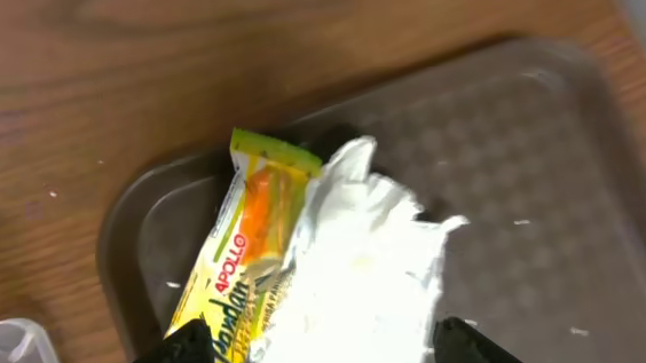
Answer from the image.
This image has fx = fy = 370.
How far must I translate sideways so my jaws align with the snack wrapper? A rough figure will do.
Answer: 4 cm left
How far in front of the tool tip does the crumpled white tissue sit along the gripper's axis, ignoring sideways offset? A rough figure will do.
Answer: 8 cm
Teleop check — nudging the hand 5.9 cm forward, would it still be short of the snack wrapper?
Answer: Yes
